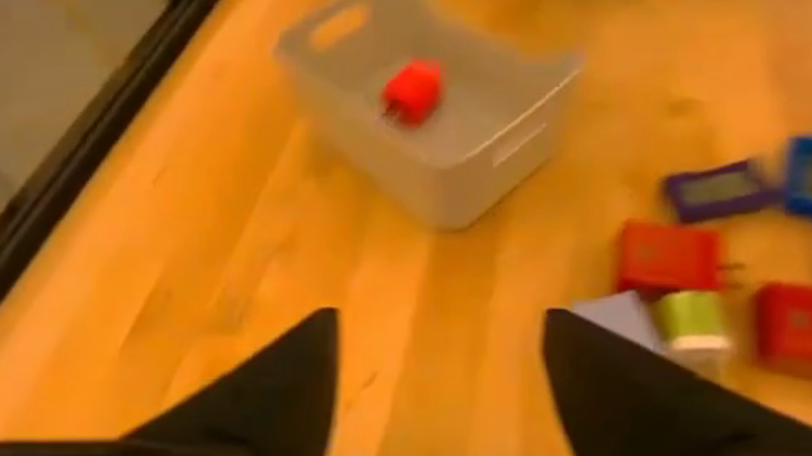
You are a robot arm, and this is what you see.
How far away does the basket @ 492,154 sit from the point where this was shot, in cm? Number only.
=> 34
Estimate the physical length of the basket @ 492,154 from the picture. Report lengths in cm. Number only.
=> 23
